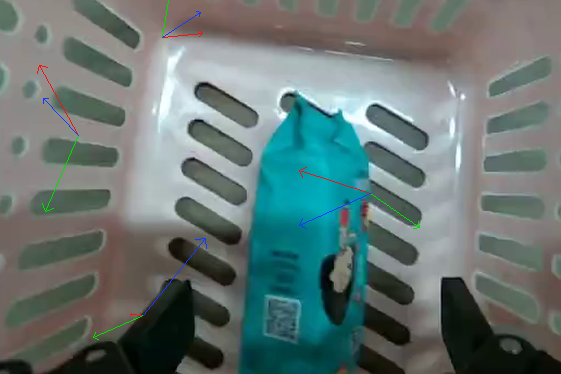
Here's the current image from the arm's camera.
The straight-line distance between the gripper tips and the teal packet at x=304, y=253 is 1.9cm.
